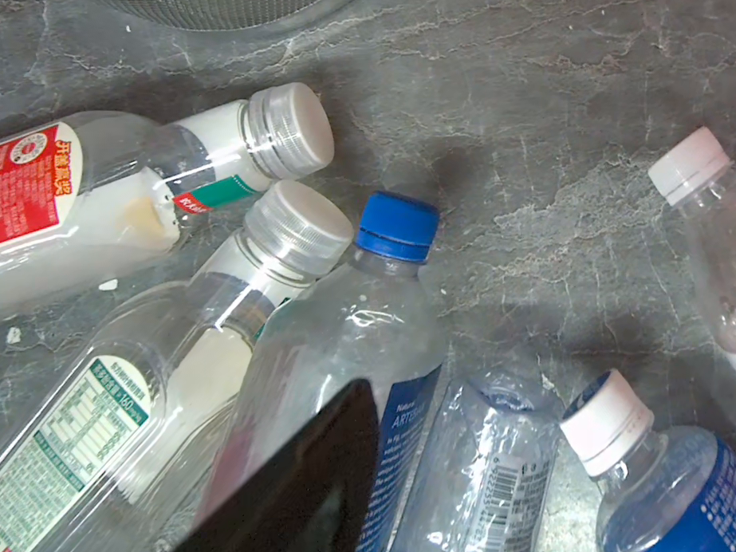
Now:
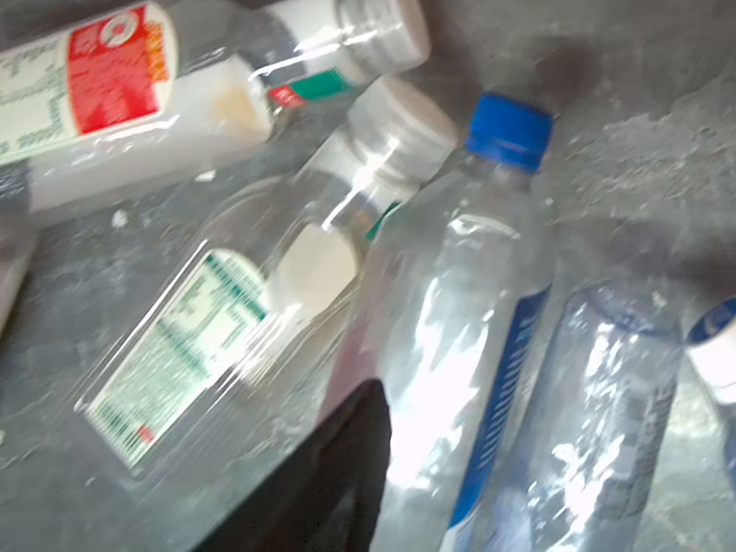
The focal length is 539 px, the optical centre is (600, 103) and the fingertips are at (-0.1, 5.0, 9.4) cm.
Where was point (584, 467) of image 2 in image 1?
[456, 551]
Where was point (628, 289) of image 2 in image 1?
[518, 373]
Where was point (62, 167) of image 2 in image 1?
out of view
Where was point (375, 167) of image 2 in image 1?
[270, 266]
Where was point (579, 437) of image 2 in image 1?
[452, 520]
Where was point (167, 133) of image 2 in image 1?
[67, 244]
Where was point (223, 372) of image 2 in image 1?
[98, 479]
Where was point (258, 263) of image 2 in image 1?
[146, 369]
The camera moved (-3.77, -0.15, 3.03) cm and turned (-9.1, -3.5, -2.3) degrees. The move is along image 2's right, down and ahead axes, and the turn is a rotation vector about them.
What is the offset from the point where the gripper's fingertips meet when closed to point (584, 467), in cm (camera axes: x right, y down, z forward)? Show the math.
In image 1: (456, 551)
Lens distortion: small
Corrected for the turn = (456, 551) rotated by (9.1, 3.5, 2.3) degrees = (490, 413)
Disparity in x = 490 − 584 = -94 px
Pixels from centre = 490 − 600 = -110 px
Depth = (focal length × move right − pixels from centre × move ahead) / disparity = (539 × (-3.77) − (-110) × 3.03) / (-94) = (-2032.03 − (-333.3)) / (-94) = -1698.73 / (-94) = 18.1 cm
Right of the camera ≈ -0.5 cm
Down from the camera ≈ 11.5 cm
Offset = (right, down, depth) − fingertips = (-0.5, 11.5, 18.1) − (-0.1, 5.0, 9.4) = (-0.4, 6.5, 8.7) cm
Between the fingers? no
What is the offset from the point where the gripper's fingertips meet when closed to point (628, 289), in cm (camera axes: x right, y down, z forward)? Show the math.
In image 1: (518, 373)
Lens distortion: small
Corrected for the turn = (518, 373) rotated by (9.1, 3.5, 2.3) degrees = (547, 269)
Disparity in x = 547 − 628 = -81 px
Pixels from centre = 547 − 600 = -53 px
Depth = (focal length × move right − pixels from centre × move ahead) / disparity = (539 × (-3.77) − (-53) × 3.03) / (-81) = (-2032.03 − (-160.59)) / (-81) = -1871.44 / (-81) = 23.1 cm
Right of the camera ≈ 1.2 cm
Down from the camera ≈ 7.5 cm
Offset = (right, down, depth) − fingertips = (1.2, 7.5, 23.1) − (-0.1, 5.0, 9.4) = (1.3, 2.5, 13.7) cm
Between the fingers? no
